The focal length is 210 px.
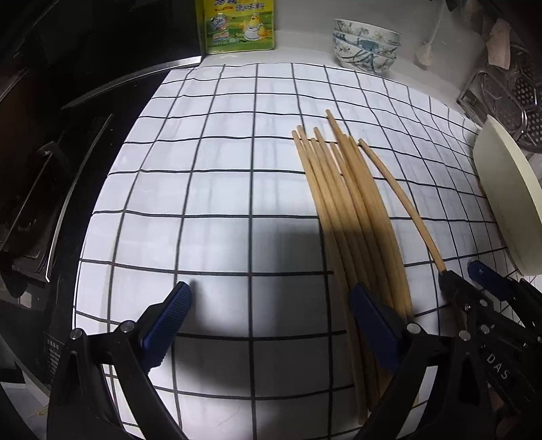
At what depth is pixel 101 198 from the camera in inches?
5.07

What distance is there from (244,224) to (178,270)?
5.3 cm

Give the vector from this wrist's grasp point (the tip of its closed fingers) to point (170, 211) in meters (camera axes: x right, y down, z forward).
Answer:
(-0.071, -0.046, 0.005)

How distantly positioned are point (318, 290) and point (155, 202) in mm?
130

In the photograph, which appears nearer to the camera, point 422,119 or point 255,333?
point 255,333

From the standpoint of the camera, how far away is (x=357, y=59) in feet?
0.74

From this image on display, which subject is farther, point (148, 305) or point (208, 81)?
point (208, 81)

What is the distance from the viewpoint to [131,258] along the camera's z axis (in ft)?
0.38

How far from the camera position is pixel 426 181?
0.17 meters

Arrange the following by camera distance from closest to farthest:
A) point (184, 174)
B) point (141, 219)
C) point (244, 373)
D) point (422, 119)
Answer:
point (244, 373), point (141, 219), point (184, 174), point (422, 119)

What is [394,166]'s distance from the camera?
0.17 m

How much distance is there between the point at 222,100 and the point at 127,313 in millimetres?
220

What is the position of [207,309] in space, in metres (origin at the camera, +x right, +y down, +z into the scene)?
(-0.038, 0.049, 0.113)

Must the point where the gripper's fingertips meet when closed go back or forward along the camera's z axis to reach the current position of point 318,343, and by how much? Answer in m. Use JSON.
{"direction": "back", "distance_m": 0.022}

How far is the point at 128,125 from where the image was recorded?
18.7cm

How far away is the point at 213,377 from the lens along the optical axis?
0.312 ft

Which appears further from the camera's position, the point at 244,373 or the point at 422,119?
the point at 422,119

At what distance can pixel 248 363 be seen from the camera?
0.10m

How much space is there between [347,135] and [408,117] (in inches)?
5.40

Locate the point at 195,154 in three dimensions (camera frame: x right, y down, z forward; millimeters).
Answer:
(-64, -61, 159)

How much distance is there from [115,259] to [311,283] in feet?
0.44

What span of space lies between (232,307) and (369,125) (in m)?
0.23

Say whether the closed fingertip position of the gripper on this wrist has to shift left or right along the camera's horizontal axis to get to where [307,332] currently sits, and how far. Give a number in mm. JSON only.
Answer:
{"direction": "right", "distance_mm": 22}

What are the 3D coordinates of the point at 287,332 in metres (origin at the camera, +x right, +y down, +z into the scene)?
(0.010, 0.062, 0.111)

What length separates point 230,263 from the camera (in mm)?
126

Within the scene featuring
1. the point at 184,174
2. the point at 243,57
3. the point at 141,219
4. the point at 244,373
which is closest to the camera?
the point at 244,373

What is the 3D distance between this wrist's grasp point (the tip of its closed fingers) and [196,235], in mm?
57
